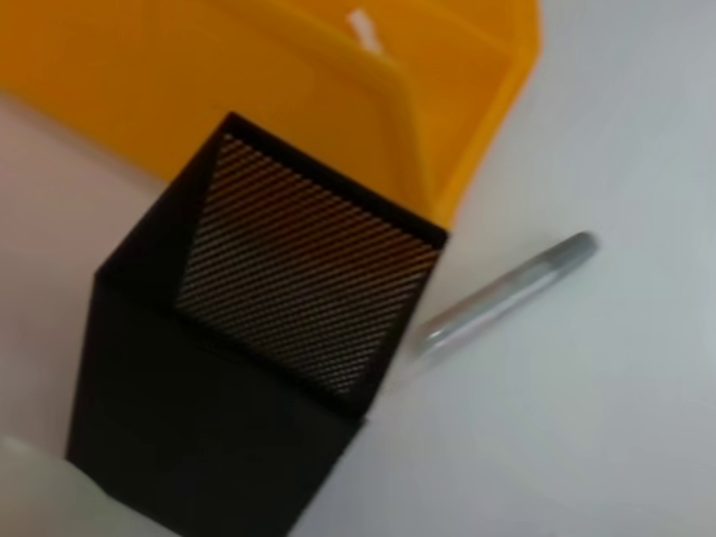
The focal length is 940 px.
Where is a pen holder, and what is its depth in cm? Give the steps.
Position in the image: (250, 308)
Edges: (139, 510), (329, 169)
Span in pixels = sqrt((329 - 139)**2 + (510 - 169)**2) = 390 px
Real span ~ 12.2 cm
Depth = focal length * real span / span in pixels = 940 * 12.2 / 390 = 29.4 cm
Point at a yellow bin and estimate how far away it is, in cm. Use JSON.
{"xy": [179, 28], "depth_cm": 31.1}
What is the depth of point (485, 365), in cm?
37.8
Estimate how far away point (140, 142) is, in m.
0.366
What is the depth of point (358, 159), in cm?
31.6
